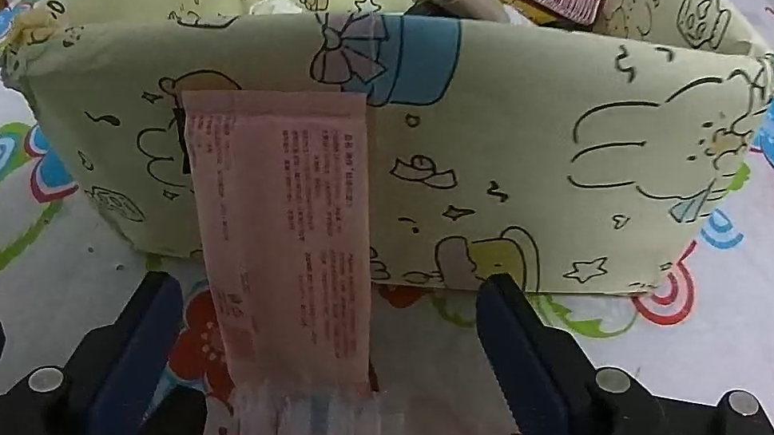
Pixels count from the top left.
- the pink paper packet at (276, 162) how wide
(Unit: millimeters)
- 38 millimeters
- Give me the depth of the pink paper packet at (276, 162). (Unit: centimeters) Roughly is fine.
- 10 centimeters
